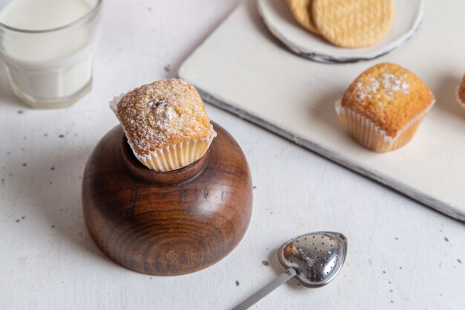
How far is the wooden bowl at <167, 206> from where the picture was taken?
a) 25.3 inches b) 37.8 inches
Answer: a
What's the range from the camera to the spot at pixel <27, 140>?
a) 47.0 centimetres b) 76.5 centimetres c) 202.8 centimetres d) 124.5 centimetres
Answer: b
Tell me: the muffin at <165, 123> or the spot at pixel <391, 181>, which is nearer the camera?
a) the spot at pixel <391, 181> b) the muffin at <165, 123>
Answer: b
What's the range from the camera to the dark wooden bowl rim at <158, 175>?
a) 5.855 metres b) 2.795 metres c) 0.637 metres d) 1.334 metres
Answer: c
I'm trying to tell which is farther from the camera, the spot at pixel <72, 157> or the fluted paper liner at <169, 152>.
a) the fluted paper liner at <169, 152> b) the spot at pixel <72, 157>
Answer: b
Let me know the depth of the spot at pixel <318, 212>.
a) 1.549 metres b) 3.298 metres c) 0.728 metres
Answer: c
